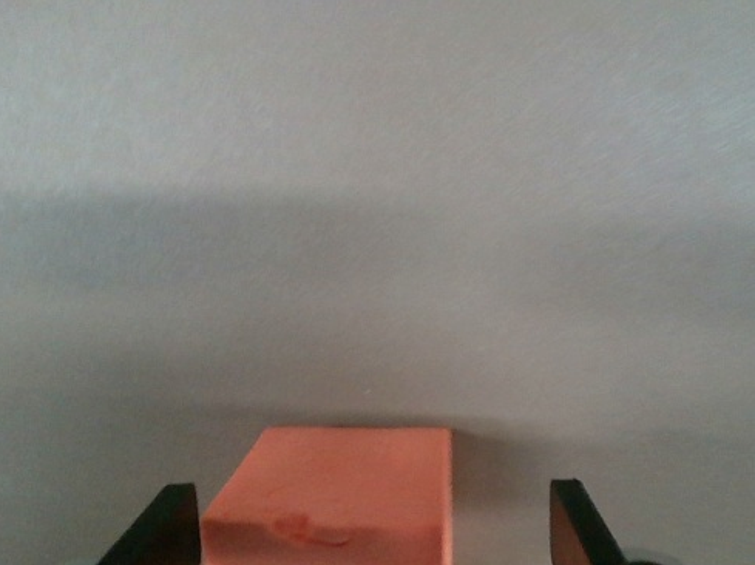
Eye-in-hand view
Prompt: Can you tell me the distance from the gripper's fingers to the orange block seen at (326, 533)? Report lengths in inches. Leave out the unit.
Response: 1.2

